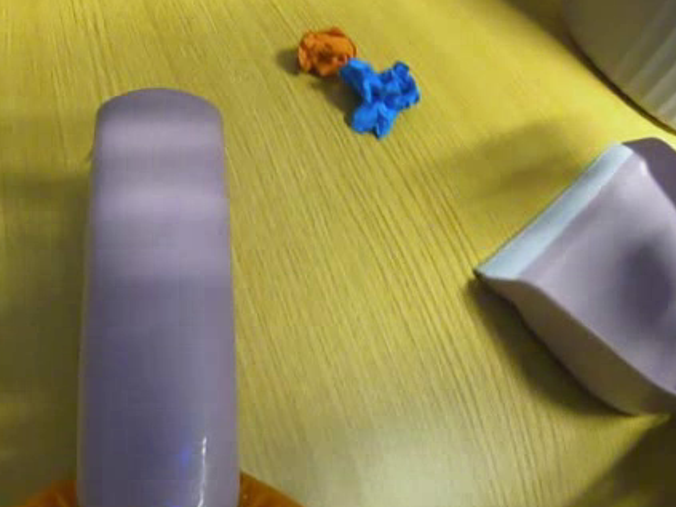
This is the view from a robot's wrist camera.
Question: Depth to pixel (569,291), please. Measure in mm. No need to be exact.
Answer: approx. 253 millimeters

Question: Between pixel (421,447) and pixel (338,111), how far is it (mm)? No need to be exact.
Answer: approx. 191 millimeters

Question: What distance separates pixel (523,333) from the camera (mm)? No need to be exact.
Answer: approx. 240 millimeters

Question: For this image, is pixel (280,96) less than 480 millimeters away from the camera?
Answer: yes

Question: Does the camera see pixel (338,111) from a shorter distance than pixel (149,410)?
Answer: no

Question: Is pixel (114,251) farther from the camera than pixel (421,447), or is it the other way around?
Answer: pixel (421,447)

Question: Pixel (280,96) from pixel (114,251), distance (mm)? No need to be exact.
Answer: approx. 180 millimeters

